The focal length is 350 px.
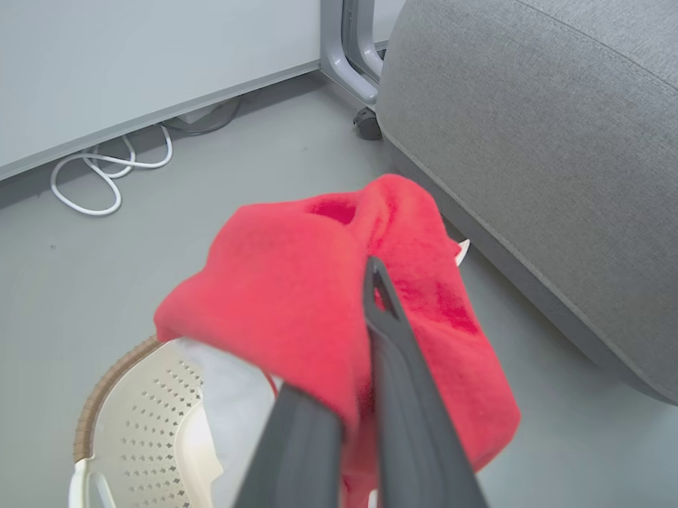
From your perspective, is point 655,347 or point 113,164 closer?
point 655,347

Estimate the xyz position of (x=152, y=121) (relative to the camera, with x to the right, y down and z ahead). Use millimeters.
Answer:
(-303, -217, 574)

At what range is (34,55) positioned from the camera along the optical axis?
0.423 metres

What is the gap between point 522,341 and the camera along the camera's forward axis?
45.6cm

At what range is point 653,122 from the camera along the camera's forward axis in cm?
23.1

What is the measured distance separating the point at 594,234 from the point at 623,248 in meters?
0.026

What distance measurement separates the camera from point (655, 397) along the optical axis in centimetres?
33.2

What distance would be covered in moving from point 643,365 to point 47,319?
68.8cm

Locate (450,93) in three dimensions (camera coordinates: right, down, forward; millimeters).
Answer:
(123, -177, 364)

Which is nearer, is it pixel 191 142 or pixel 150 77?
pixel 150 77

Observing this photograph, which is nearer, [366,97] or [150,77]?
[150,77]

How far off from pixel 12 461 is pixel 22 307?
0.189 m

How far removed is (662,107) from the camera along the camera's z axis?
0.744 ft

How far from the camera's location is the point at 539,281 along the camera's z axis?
1.243ft

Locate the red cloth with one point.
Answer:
[288,289]

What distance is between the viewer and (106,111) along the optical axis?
1.710ft

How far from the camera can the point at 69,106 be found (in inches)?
19.19

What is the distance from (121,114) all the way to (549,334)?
2.330 feet
